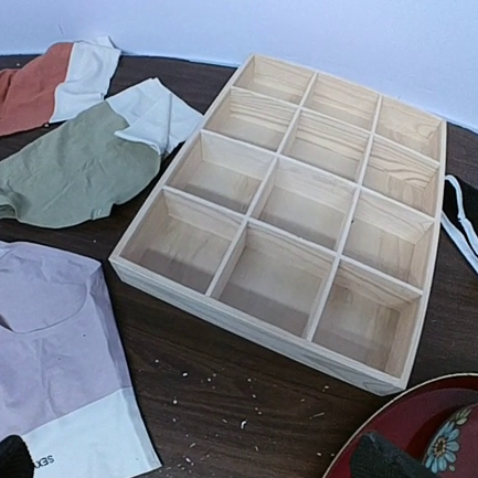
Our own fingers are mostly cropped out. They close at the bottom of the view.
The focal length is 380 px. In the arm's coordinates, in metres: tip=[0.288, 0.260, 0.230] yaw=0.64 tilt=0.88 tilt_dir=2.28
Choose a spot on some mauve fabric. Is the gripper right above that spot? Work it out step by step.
Mauve fabric: at (2, 343)
Where the gripper would land: (212, 445)
Gap right in the picture: about -0.205 m
Gap up in the picture: about 0.089 m
Picture right, in the arm's axes = (cos(yaw), sin(yaw)) = (cos(0.64), sin(0.64)) = (0.802, 0.597)
Picture up, in the arm's axes = (-sin(yaw), cos(yaw)) = (-0.597, 0.802)
Move = gap right * picture right + gap up * picture up = -0.205 * (0.802, 0.597) + 0.089 * (-0.597, 0.802) = (-0.218, -0.051) m
New position = tip + move = (0.288, 0.260) + (-0.218, -0.051) = (0.070, 0.209) m
Distance to move = sqrt((-0.218)^2 + (-0.051)^2) = 0.224 m
Lined up (within 0.02 m)? 0.224 >= 0.02, so no
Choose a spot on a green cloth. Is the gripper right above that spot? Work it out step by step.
Green cloth: at (66, 178)
Where the gripper would land: (212, 445)
Gap right in the picture: about -0.160 m
Gap up in the picture: about 0.287 m
Picture right, in the arm's axes = (cos(yaw), sin(yaw)) = (cos(0.64), sin(0.64)) = (0.802, 0.597)
Picture up, in the arm's axes = (-sin(yaw), cos(yaw)) = (-0.597, 0.802)
Move = gap right * picture right + gap up * picture up = -0.160 * (0.802, 0.597) + 0.287 * (-0.597, 0.802) = (-0.300, 0.135) m
New position = tip + move = (0.288, 0.260) + (-0.300, 0.135) = (-0.012, 0.395) m
Distance to move = sqrt((-0.300)^2 + 0.135^2) = 0.329 m
Lined up (within 0.02 m)? 0.329 >= 0.02, so no
